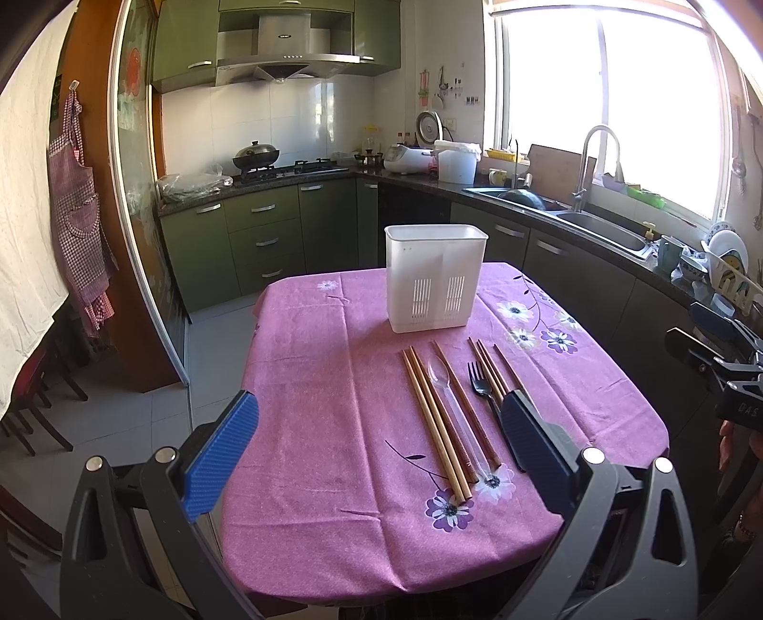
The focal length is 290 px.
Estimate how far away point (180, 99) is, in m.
1.280
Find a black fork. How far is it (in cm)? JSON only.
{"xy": [480, 389], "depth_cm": 35.6}
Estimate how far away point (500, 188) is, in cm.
129.3
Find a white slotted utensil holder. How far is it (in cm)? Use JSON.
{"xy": [435, 279], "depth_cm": 41.2}
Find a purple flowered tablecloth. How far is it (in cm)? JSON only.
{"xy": [334, 406], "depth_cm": 34.0}
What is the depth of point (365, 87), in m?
1.955
